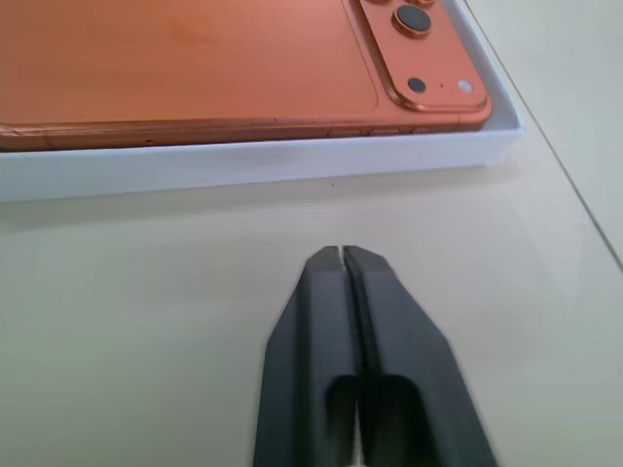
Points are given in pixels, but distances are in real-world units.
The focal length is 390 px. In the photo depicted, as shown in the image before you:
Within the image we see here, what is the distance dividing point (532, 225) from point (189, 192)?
5.50 inches

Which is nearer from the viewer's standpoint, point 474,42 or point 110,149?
point 110,149

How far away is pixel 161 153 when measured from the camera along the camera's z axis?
11.0cm

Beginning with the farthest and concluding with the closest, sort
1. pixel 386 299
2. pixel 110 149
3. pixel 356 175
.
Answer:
1. pixel 356 175
2. pixel 110 149
3. pixel 386 299

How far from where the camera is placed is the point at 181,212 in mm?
126

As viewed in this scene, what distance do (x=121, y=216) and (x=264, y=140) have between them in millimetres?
51

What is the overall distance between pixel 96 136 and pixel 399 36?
120 millimetres

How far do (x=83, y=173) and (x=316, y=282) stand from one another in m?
0.081

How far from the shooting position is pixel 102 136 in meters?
0.104

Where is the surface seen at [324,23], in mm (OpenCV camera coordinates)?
(7, -82, 149)

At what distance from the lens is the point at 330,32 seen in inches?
5.83

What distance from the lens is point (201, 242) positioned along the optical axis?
122mm

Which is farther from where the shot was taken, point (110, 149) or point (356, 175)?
point (356, 175)

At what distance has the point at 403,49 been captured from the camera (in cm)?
15.1

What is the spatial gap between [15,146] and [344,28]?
0.394ft

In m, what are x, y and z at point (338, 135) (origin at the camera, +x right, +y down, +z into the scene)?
(0.011, -0.034, 0.132)

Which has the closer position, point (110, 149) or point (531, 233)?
point (110, 149)

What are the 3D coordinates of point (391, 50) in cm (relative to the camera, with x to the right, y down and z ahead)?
(3.3, -7.2, 14.9)

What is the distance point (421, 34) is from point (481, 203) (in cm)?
7.4

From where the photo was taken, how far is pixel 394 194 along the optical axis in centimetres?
15.1

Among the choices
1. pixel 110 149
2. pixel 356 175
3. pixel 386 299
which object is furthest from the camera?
pixel 356 175

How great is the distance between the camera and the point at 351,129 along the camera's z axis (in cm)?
13.2

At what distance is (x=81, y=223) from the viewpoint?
11.7 centimetres
